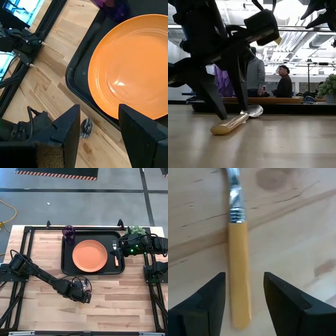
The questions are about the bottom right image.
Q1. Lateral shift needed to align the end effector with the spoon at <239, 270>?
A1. Seen from the wrist camera, the spoon at <239, 270> is offset from the fingertips by 0.5 cm to the left.

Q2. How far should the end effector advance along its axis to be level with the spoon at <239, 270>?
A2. In the gripper's forward direction, the gap from the tips to the spoon at <239, 270> measures 1.1 cm.

